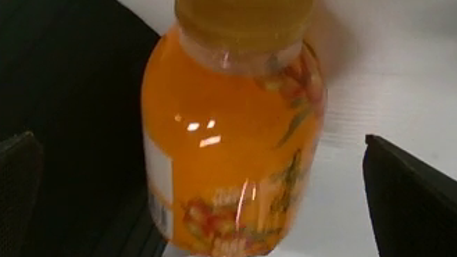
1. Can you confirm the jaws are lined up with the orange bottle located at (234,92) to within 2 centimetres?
Yes
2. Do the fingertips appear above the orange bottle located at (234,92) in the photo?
No
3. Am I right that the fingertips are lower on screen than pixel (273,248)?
No
